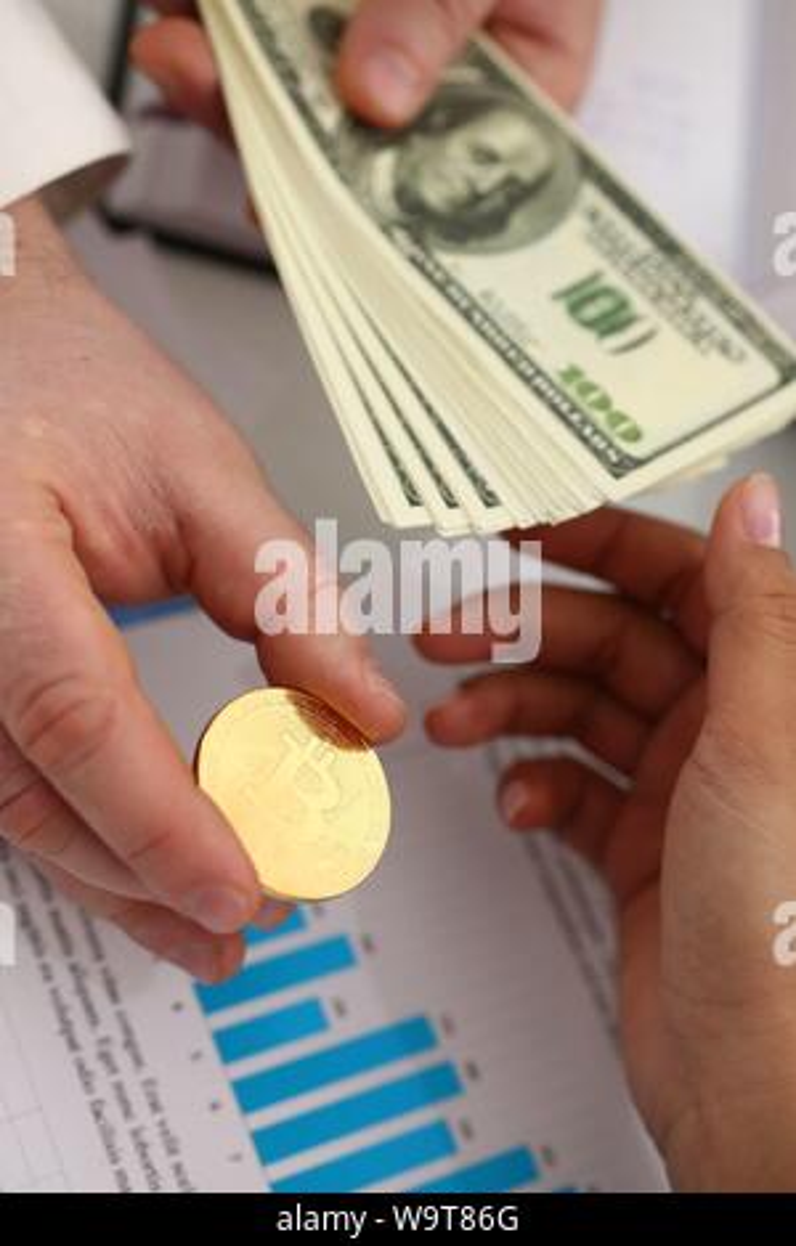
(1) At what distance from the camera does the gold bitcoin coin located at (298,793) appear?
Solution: 15.0 inches
